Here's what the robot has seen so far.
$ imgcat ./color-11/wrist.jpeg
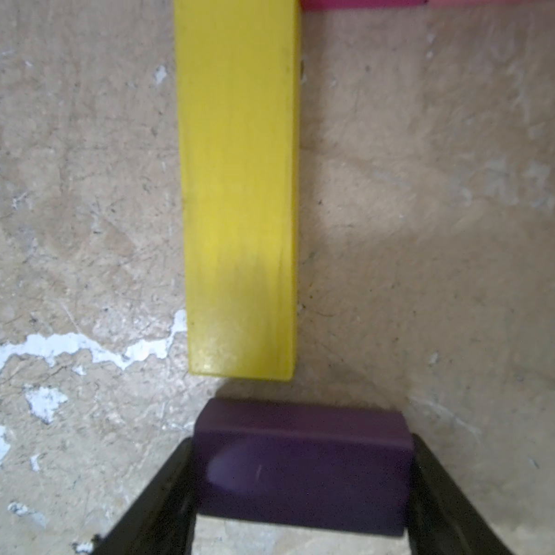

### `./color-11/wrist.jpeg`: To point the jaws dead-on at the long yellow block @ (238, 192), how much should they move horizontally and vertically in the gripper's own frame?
Jog 1.5 centimeters left and 7.1 centimeters up.

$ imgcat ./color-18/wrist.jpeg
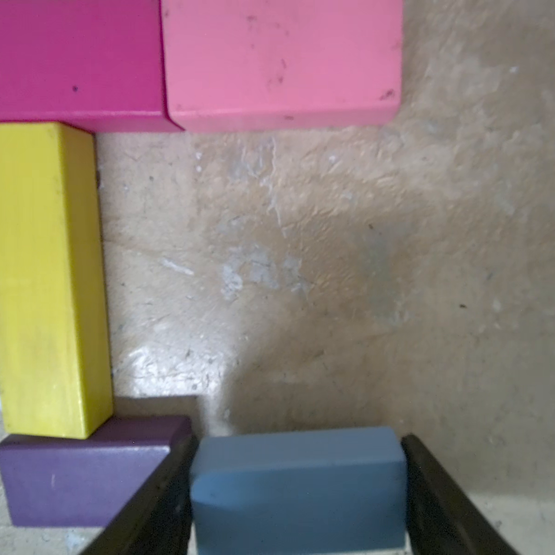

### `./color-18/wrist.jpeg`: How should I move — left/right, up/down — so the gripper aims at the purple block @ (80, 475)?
7.0 centimeters left and 1.1 centimeters down, roughly.

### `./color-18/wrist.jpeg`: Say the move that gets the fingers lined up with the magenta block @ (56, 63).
6.4 centimeters left and 9.8 centimeters up should do it.

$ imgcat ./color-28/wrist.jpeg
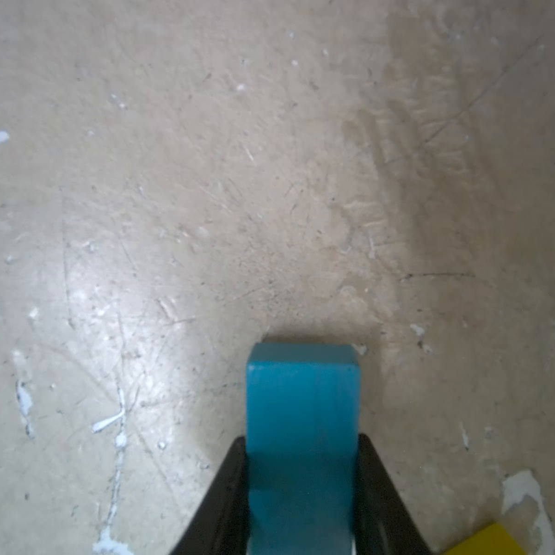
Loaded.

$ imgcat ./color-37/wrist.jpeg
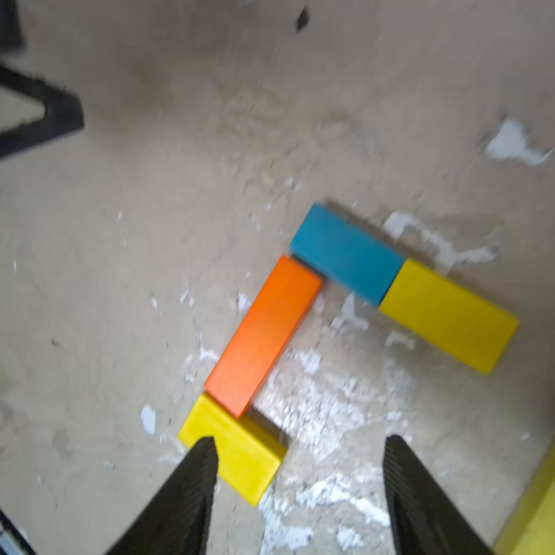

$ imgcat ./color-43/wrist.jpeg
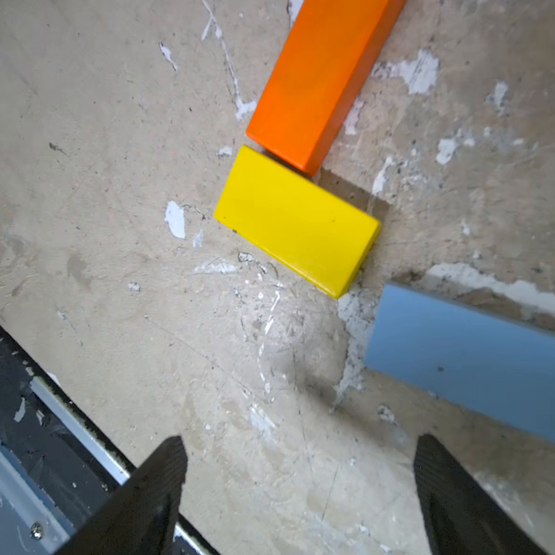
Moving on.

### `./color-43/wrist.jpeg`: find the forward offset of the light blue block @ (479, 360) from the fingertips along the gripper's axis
Roughly 1.4 centimeters.

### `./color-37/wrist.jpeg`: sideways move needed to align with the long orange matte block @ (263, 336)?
2.0 centimeters left, roughly.

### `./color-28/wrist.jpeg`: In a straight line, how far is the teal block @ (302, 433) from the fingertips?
Approximately 1.8 centimeters.

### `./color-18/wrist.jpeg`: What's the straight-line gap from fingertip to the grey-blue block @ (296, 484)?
It measures 1.5 centimeters.

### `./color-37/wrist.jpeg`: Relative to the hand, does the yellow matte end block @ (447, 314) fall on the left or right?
Going by the photo, right.

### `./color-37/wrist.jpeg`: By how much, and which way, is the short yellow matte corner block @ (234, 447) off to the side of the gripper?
Roughly 3.6 centimeters left for the short yellow matte corner block @ (234, 447).

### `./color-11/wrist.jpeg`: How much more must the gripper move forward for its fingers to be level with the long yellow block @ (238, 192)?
1.5 centimeters from the fingertips.

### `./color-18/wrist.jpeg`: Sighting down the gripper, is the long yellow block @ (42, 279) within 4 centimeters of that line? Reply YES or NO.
NO

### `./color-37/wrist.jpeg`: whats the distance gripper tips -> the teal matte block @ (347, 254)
My estimate: 10.5 centimeters.

